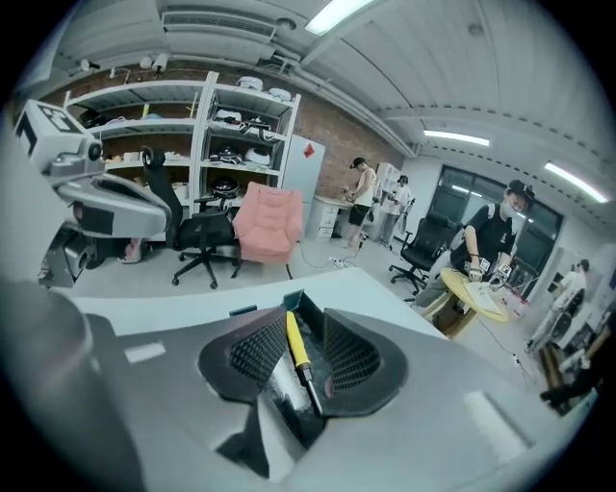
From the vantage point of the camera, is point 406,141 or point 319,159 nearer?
point 319,159

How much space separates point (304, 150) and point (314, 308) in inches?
78.47

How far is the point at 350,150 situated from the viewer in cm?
271.2

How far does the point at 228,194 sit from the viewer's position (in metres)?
1.642

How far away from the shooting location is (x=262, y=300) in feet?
0.894

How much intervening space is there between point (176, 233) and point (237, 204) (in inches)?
33.99

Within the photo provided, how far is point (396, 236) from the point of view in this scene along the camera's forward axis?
396.1cm

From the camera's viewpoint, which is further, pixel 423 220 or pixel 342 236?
pixel 342 236

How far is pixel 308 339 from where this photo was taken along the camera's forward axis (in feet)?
0.708

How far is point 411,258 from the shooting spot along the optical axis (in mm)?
1730

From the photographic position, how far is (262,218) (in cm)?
160.4

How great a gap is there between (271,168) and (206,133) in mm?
990

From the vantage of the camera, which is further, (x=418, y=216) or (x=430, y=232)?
(x=418, y=216)

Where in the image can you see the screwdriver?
(296,345)

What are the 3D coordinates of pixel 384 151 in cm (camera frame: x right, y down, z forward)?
(199.2, -227.8, 312.9)

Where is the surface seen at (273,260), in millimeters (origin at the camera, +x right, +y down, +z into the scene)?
(-311, 197, 1349)

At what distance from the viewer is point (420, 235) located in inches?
77.98

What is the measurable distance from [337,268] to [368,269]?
21.25 inches
